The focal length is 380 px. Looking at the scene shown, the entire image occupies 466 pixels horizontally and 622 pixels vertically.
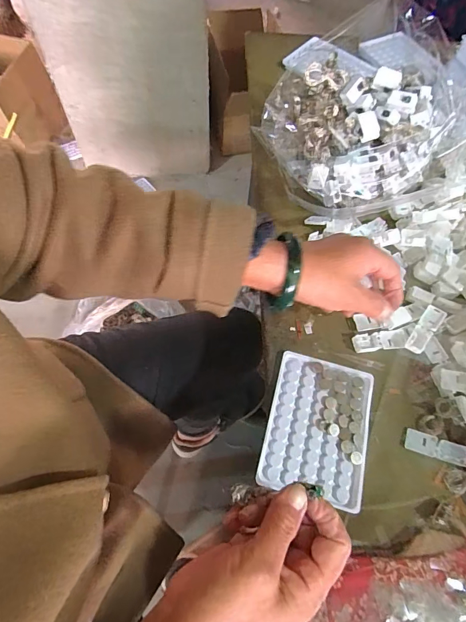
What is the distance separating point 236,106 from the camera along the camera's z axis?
122.1 centimetres

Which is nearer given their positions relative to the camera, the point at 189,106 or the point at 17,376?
the point at 17,376

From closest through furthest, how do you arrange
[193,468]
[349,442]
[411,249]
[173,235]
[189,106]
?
[173,235] < [349,442] < [411,249] < [193,468] < [189,106]

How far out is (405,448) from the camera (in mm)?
359

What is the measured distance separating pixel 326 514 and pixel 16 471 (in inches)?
7.85

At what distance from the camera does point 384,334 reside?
1.307 ft

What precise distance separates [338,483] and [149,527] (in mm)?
219

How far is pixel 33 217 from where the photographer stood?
0.26 meters

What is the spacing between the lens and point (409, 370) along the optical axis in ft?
1.28

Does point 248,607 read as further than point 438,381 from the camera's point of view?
No

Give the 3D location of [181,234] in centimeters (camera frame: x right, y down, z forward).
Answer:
(-3.9, -5.7, 28.2)

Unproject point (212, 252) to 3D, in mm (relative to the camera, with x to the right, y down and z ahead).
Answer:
(-15, -44, 285)

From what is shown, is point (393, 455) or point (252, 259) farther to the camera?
point (393, 455)

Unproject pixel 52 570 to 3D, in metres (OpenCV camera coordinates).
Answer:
(-0.095, 0.137, 0.200)

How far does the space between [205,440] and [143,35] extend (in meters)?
1.00

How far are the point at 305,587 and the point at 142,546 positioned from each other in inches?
9.74

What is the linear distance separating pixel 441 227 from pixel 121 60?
0.98 meters

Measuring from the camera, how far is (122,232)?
0.28 meters

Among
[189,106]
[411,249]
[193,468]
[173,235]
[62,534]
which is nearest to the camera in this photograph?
[62,534]

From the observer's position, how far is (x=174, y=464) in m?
1.01

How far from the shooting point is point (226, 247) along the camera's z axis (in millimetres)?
287

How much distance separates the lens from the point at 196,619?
0.21m

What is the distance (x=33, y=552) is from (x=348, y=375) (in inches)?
11.46
